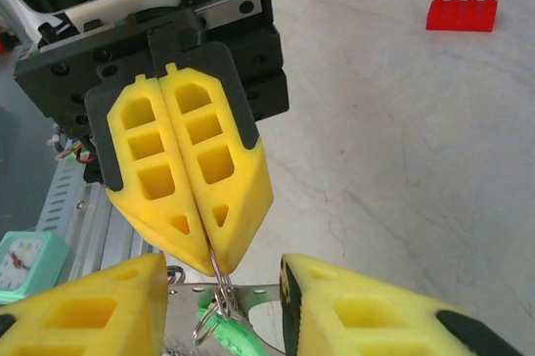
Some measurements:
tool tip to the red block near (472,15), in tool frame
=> Right: 269 millimetres / up: 3 millimetres / forward: 352 millimetres.
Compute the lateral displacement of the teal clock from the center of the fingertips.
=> Left: 176 millimetres.
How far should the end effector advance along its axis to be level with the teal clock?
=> 186 millimetres.
